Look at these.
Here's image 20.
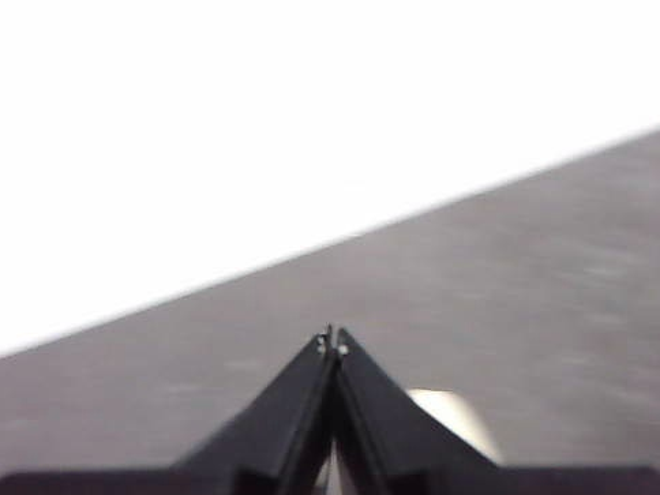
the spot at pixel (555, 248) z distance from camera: 73.8cm
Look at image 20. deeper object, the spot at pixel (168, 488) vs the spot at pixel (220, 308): the spot at pixel (220, 308)
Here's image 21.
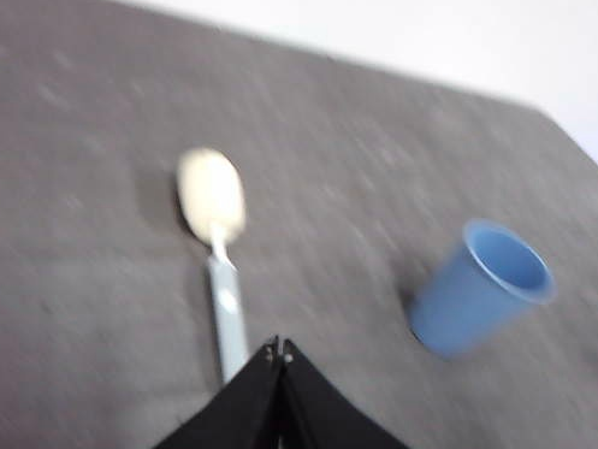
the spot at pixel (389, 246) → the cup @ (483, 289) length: 16.6cm
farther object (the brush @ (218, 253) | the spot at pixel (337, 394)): the brush @ (218, 253)
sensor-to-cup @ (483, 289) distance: 44.0cm
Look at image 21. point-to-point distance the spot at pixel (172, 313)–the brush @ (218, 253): 6.5cm
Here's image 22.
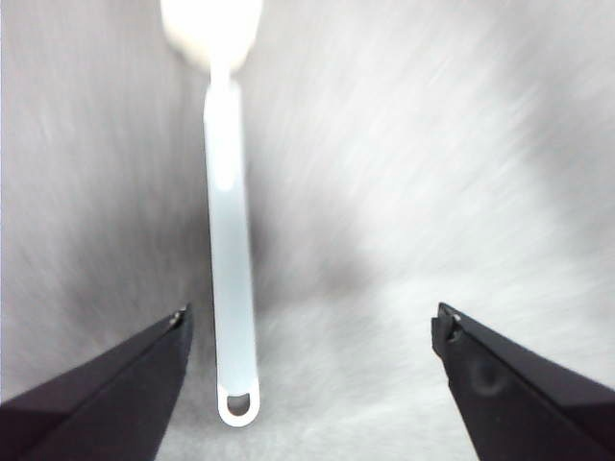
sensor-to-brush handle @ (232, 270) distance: 23.1cm
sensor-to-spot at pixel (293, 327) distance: 23.2cm
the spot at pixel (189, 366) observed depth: 21.1cm
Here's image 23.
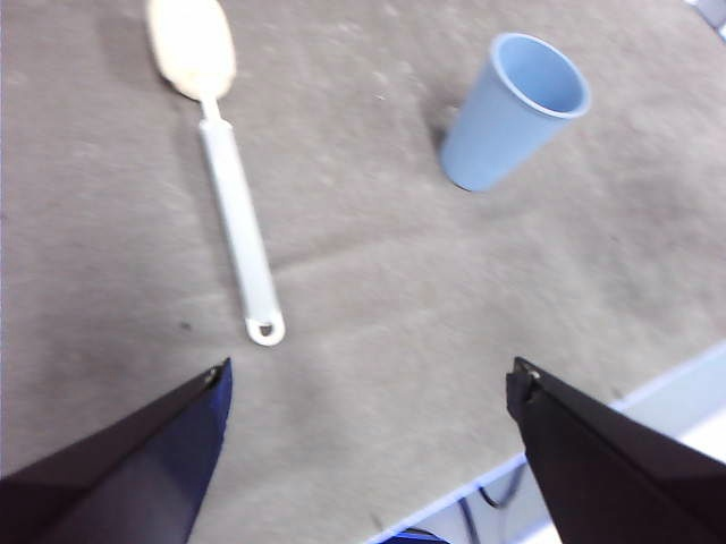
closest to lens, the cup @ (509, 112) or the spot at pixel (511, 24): the cup @ (509, 112)
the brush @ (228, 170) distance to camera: 34.5cm
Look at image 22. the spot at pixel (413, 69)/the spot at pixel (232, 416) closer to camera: the spot at pixel (232, 416)
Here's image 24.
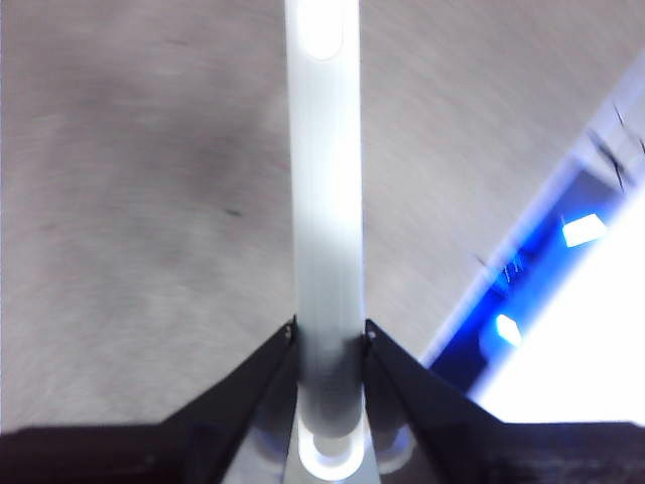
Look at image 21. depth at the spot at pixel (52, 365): 33.9cm
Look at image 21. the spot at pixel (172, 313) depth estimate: 40.7cm
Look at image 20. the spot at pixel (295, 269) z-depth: 80.9cm
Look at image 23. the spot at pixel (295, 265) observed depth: 35.2cm
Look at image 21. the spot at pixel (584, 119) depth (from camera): 120.9cm
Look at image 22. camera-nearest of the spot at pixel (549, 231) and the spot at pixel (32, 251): the spot at pixel (32, 251)
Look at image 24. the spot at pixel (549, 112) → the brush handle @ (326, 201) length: 22.8cm
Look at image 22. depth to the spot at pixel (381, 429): 22.9cm
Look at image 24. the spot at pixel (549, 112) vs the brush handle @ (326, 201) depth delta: 17.1cm
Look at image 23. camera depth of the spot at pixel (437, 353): 36.0cm
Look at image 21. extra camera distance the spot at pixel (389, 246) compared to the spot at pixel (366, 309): 9.1cm
